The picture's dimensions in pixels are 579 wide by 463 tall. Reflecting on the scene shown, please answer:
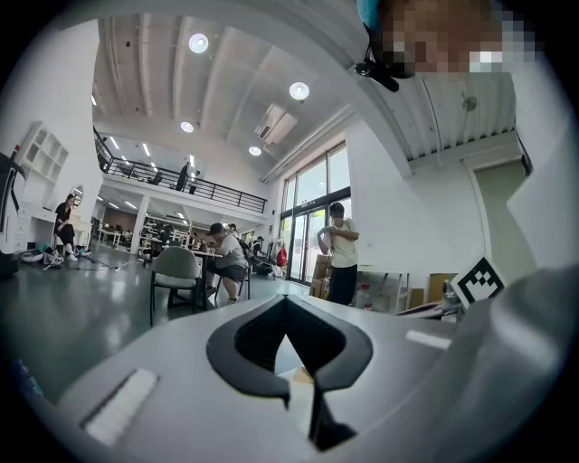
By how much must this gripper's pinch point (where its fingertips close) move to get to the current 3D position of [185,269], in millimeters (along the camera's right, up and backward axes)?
(-884, -305, -921)

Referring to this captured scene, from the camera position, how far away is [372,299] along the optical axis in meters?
1.876

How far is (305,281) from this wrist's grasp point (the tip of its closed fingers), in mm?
4232

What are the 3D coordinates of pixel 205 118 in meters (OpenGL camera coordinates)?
(-3.516, 4.927, -4.571)

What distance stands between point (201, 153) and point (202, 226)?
12.884 ft

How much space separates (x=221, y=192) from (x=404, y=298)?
7020 mm

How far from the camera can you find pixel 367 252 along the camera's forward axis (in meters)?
2.423

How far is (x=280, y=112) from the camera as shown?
3669mm

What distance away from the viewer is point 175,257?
3.193 ft

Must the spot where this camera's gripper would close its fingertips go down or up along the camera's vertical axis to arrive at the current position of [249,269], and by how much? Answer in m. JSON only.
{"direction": "down", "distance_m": 0.595}

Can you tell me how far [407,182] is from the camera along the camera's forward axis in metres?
1.942

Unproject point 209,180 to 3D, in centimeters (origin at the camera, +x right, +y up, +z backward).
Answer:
(-348.8, 223.4, -566.3)

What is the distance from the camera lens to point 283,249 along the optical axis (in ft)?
15.544

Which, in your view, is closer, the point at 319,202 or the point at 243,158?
the point at 319,202

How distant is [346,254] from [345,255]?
0.97 inches

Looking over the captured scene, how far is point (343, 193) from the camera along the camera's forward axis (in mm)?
3484

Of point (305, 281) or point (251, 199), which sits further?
point (251, 199)

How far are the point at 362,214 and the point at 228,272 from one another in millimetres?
2715

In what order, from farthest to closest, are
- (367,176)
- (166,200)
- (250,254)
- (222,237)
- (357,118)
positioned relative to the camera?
(166,200), (357,118), (367,176), (250,254), (222,237)

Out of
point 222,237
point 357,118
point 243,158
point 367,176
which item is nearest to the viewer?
point 222,237

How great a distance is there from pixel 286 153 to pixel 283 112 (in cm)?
223.8

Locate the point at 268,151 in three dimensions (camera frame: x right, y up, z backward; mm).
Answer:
(-734, 3375, -5481)

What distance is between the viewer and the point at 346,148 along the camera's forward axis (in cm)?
326.1

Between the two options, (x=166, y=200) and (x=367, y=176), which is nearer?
(x=367, y=176)

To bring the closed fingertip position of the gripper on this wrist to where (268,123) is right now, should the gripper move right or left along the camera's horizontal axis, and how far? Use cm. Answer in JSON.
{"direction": "left", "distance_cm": 56.1}

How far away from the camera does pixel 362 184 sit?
276.6 cm

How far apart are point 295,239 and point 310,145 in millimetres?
3517
